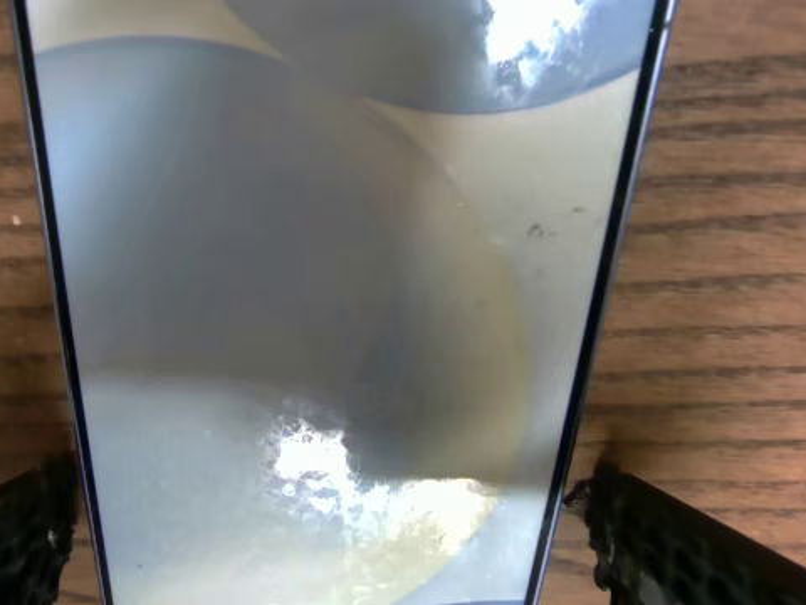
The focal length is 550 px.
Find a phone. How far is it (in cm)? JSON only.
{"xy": [338, 168], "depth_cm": 7.0}
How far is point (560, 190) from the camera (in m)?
0.071
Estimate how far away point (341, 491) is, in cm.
8.8
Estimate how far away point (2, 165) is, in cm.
7.6
